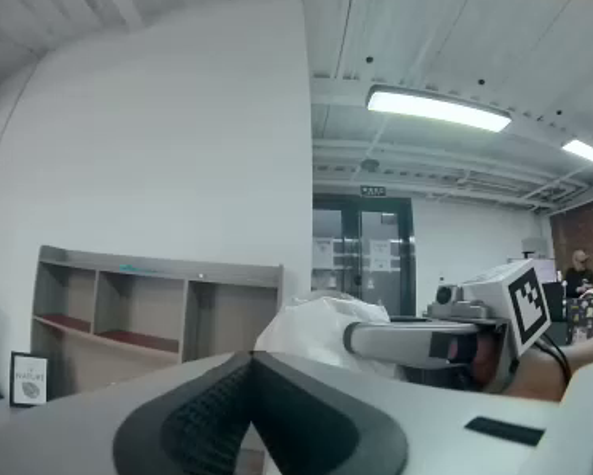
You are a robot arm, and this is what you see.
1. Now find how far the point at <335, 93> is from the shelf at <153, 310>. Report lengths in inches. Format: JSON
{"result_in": 77.9}
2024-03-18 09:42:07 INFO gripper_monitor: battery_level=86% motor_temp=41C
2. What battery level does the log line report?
The log line reports a battery level of 86%.
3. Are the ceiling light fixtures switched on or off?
The ceiling light fixtures are switched on.
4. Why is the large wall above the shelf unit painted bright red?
The large wall above the shelf unit is not bright red; it is white.
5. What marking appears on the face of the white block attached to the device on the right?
It bears a black-and-white square marker resembling a fiducial tag.
